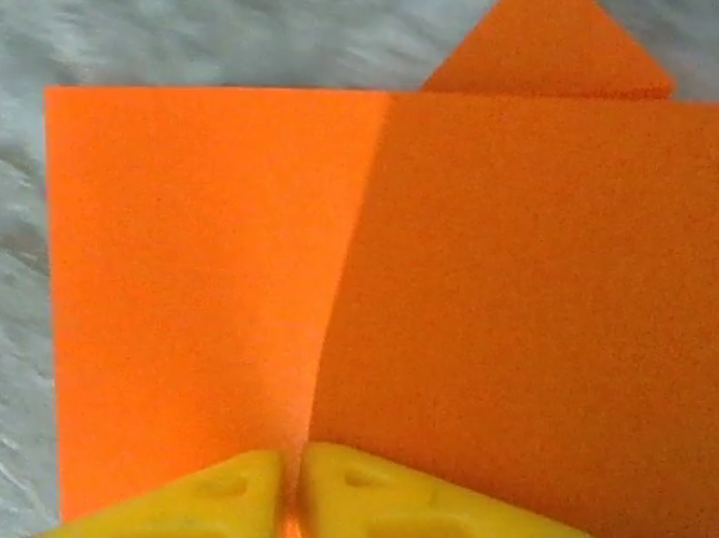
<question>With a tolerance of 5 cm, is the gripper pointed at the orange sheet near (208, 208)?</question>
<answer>yep</answer>
